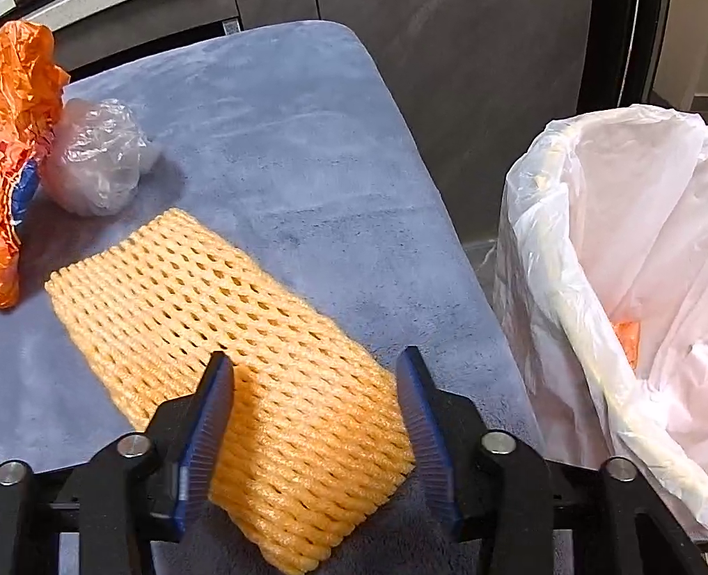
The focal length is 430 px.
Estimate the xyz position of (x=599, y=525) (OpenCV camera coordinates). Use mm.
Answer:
(46, 45, 62)

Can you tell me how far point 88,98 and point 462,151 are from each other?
27.44 inches

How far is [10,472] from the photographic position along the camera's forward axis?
0.058 meters

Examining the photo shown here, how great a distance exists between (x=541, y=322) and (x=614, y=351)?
35 millimetres

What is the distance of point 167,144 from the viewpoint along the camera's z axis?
229 millimetres

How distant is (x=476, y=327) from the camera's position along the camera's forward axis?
0.145 metres

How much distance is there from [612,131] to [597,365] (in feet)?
0.554

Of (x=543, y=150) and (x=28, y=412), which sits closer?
(x=28, y=412)

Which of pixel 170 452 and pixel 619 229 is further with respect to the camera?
pixel 619 229

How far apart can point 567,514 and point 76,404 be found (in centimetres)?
15.8

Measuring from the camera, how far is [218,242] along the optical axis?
158 mm

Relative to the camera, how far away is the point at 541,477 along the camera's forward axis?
69 millimetres

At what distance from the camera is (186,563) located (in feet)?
0.333

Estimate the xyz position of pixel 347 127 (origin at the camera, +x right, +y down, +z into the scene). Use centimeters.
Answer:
(-0.2, -8.5, 22.0)

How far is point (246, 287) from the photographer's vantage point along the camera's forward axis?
5.71 inches

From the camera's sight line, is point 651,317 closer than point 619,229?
No

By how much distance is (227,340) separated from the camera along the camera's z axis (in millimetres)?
134

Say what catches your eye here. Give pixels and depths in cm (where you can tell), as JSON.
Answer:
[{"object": "clear plastic bag", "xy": [96, 165]}, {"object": "bin", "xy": [530, 241], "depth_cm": 16.7}]
